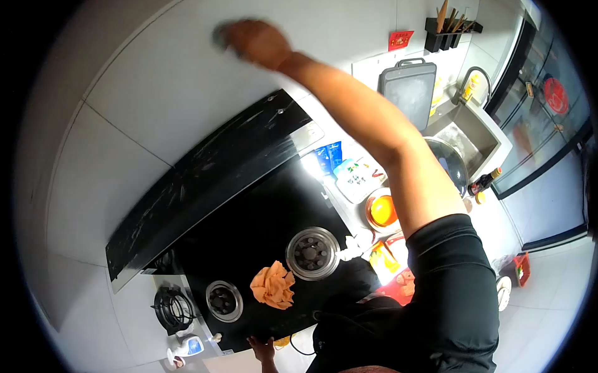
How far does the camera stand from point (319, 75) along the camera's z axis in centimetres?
27.8

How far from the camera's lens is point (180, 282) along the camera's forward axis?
853 mm

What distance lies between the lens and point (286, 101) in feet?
1.385

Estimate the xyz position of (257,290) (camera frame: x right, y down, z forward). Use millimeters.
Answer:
(-171, 415, 674)

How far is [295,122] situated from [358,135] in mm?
161

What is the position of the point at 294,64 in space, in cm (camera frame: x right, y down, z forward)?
(-1.1, -21.7, 29.1)

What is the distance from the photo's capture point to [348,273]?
71.0 cm

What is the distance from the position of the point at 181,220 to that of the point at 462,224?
0.502 m

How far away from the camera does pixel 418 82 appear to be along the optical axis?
0.593 m

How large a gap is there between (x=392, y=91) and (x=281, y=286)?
0.886 metres

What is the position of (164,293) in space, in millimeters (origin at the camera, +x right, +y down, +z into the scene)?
(-749, 576, 742)

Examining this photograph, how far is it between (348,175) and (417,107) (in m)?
0.462

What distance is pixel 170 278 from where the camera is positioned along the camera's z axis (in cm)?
87.4

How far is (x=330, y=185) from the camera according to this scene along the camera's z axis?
807 millimetres

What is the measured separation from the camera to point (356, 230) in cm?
73.4

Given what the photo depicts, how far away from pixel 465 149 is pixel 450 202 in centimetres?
119.5

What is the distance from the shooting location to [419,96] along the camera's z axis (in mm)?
656
